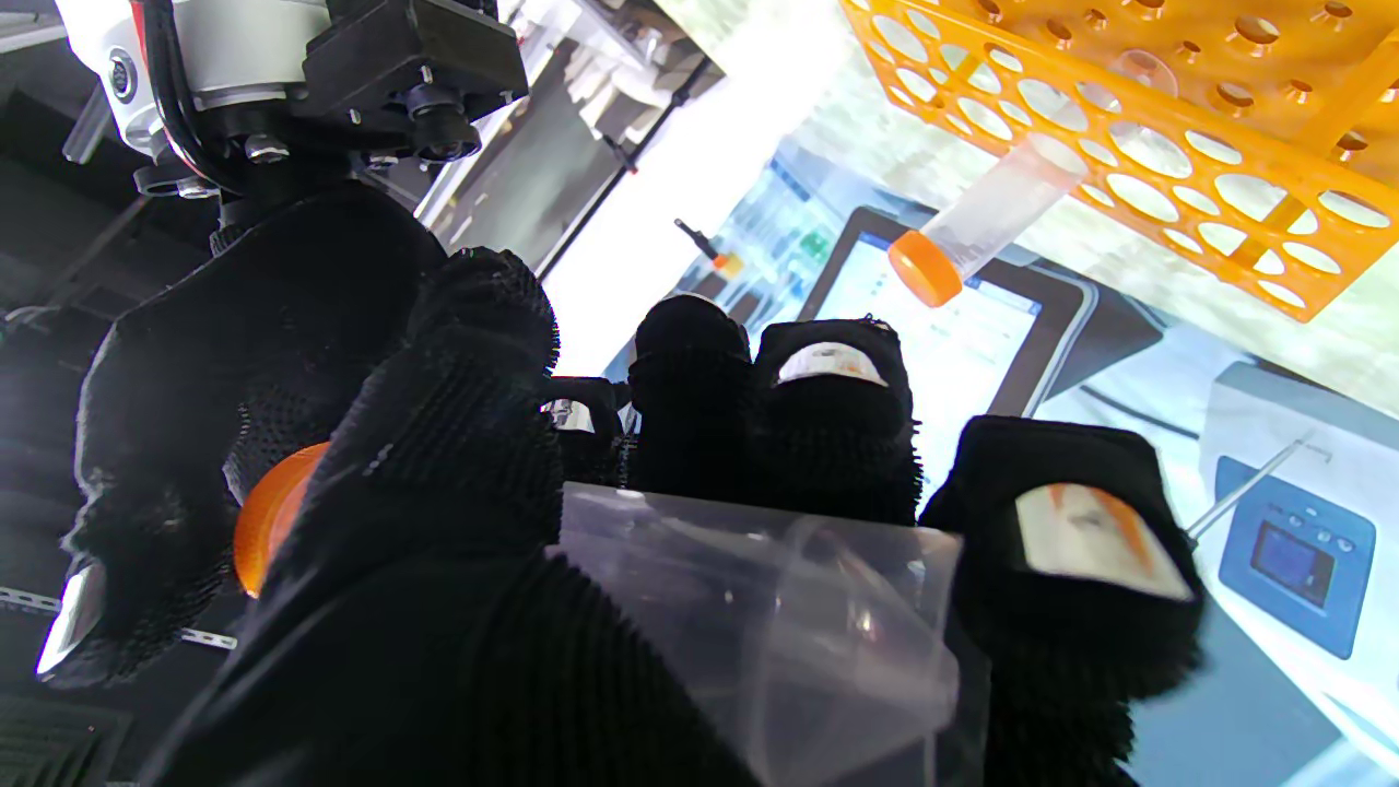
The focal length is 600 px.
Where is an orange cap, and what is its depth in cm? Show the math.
Location: (925, 269)
Edge pixels: (896, 240), (952, 296)
Span in pixels = √((952 − 896)² + (296 − 240)²) = 79 px
Real span ≈ 3.3 cm
Distance = focal length × real span ÷ span in pixels = 600 × 3.3 ÷ 79 = 25.1 cm
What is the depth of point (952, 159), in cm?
52.4
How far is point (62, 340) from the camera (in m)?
2.471
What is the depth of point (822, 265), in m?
0.968
